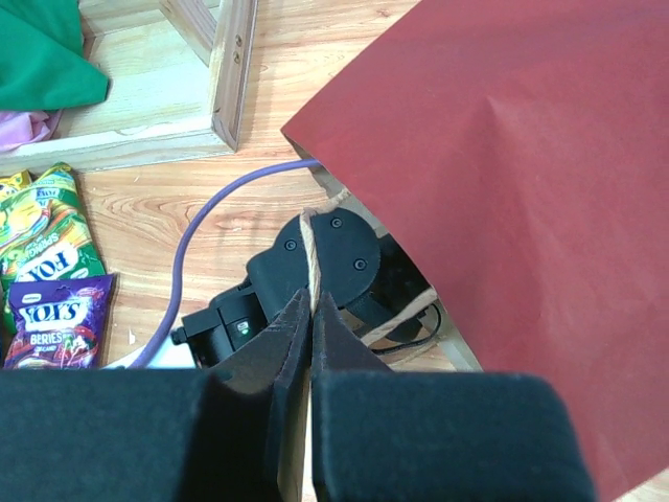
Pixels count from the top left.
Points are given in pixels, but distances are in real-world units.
Q: how far is it the point at (x=109, y=176) to the point at (x=137, y=110)
Don't use digits.
A: ninety-three millimetres
Q: What distance is the point at (x=454, y=215) from the camera at? Don't use digits.
A: one hundred ninety-seven millimetres
Q: Out of the point at (x=540, y=367) and the point at (x=229, y=306), which is closer in?
A: the point at (x=540, y=367)
Q: Which of the point at (x=619, y=344) and the point at (x=137, y=110) is at the front, depth-wise?
A: the point at (x=619, y=344)
Q: What distance separates the point at (x=109, y=176) from the camera? Don't use digits.
A: five hundred seven millimetres
Q: Along the viewing direction, how far away is the point at (x=360, y=24)? Don't use digits.
A: four hundred fifty-seven millimetres
